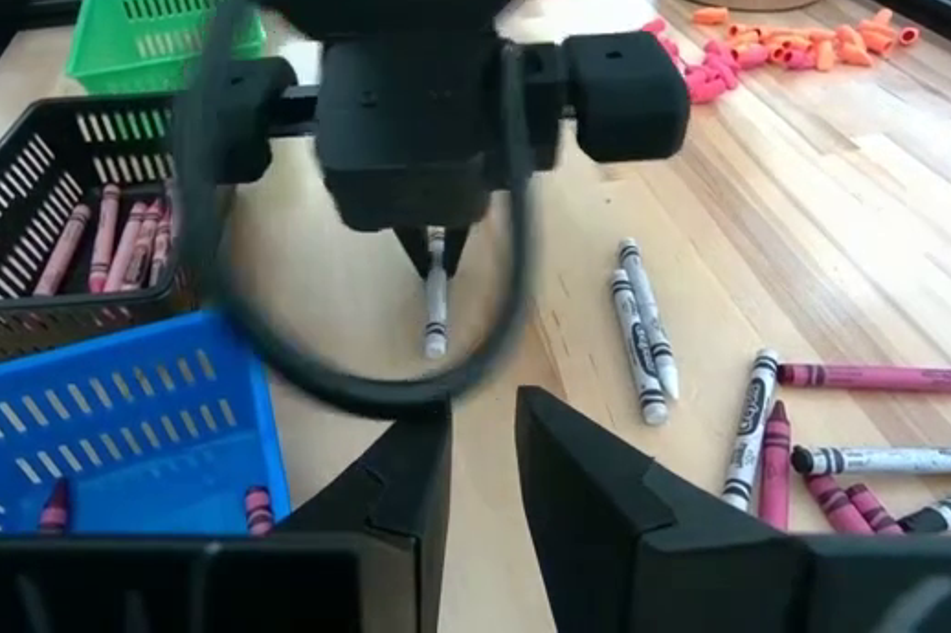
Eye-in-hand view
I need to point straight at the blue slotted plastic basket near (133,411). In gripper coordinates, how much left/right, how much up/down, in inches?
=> 4.6 to the left / 2.0 down
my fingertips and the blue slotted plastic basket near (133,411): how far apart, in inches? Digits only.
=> 6.0
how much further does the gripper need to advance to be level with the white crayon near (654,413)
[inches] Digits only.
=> 4.1
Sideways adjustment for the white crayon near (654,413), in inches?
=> 2.9 to the right
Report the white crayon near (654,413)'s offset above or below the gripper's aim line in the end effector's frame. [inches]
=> 2.5 down
